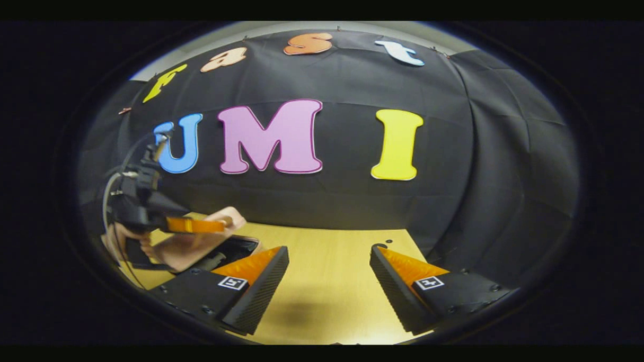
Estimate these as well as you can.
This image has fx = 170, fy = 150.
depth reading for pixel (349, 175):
57.4 cm.
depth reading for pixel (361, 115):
51.5 cm.
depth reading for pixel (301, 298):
32.7 cm.
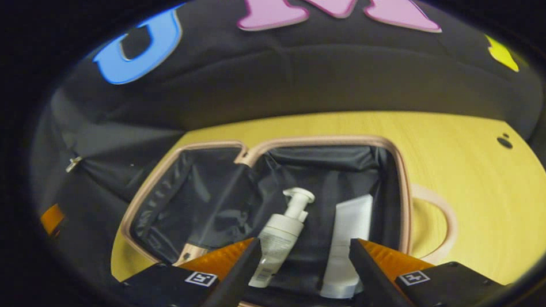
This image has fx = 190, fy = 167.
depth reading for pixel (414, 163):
25.3 cm.
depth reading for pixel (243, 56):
35.6 cm.
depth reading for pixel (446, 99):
30.3 cm.
